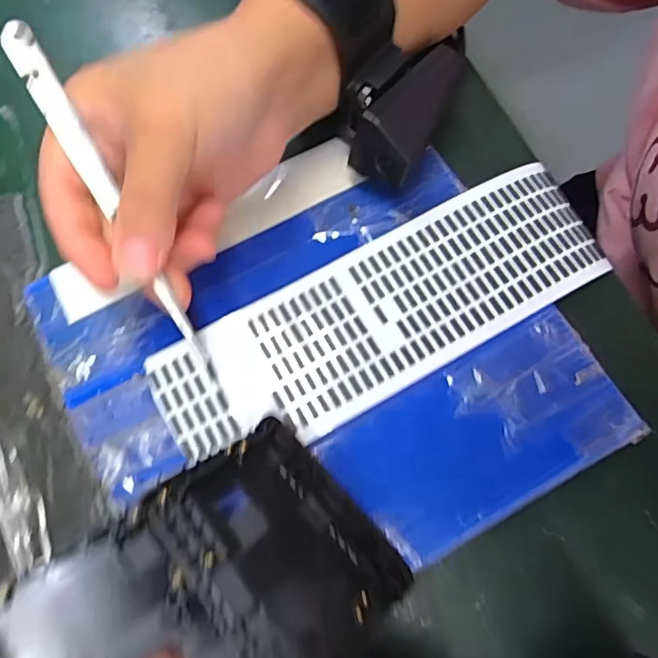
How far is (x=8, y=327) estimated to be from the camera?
244mm

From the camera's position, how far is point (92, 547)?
160mm

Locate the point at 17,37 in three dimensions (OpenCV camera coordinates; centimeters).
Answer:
(-10.9, -10.2, 18.3)

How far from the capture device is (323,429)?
0.21 metres

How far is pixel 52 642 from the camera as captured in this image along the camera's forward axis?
14.2 centimetres

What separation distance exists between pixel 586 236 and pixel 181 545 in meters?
0.22

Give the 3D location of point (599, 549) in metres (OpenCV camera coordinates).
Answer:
(0.106, 0.087, 0.207)

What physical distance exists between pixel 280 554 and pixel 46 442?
0.12m

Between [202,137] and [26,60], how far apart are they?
6.7cm

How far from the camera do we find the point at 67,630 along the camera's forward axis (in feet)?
0.47

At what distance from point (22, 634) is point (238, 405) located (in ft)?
0.34

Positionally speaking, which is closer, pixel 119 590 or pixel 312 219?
pixel 119 590

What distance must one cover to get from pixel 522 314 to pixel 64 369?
0.20 meters

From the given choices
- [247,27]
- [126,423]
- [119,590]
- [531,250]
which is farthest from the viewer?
[531,250]

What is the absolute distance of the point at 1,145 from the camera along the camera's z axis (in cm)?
27.6

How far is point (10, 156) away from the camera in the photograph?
27.3 centimetres

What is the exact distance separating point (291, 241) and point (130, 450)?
4.54 inches

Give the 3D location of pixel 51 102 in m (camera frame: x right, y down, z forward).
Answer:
(-0.098, -0.080, 0.186)

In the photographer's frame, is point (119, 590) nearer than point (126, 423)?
Yes

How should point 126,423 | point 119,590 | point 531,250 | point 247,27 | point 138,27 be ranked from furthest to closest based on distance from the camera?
point 138,27
point 531,250
point 126,423
point 247,27
point 119,590

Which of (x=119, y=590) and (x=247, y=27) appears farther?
(x=247, y=27)

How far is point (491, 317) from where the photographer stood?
231 mm

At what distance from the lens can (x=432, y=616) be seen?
0.665 feet
